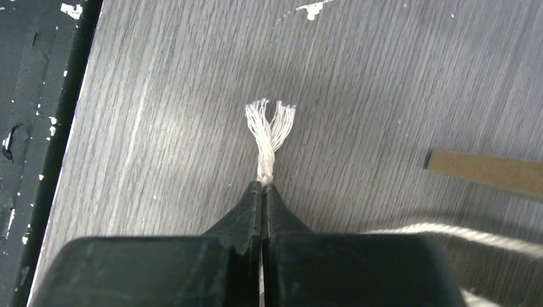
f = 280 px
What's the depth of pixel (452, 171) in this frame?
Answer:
14.4 cm
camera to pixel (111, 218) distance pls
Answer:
14.2 cm
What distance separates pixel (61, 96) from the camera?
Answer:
13.2 cm
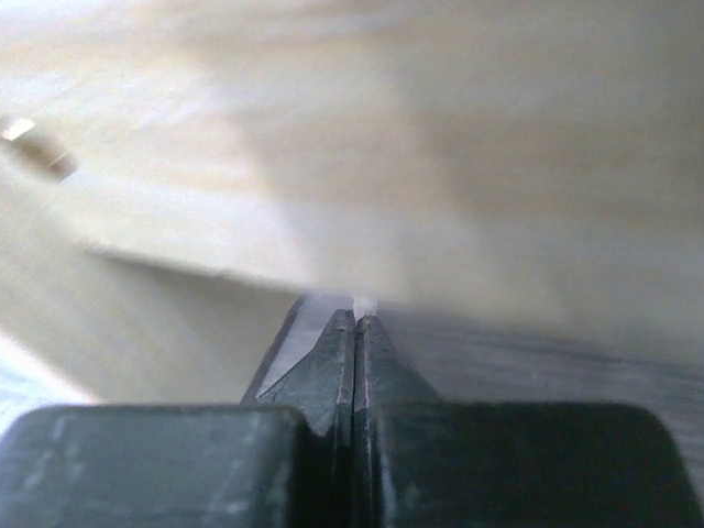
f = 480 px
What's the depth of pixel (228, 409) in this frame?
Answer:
3.5 cm
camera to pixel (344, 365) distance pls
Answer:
10.0 cm
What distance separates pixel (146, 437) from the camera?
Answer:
3.4 cm
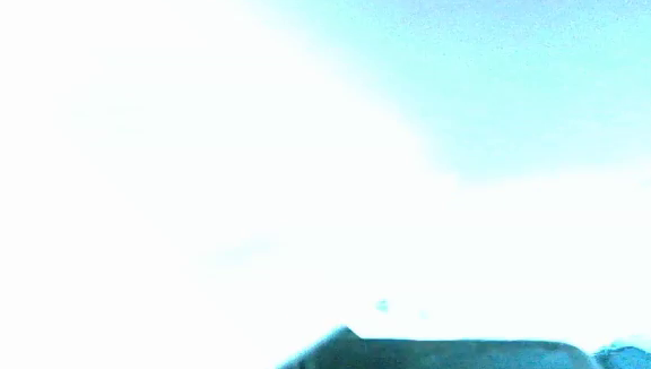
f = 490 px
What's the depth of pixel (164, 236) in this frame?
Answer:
16.6 cm
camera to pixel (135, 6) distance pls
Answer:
15.3 cm
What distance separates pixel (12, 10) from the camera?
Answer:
14.5 cm
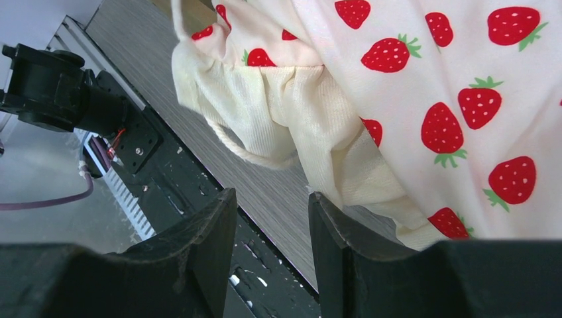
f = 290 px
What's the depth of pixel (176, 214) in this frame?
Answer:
35.9 cm
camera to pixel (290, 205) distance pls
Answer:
30.0 cm
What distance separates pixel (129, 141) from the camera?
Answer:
41.3 cm
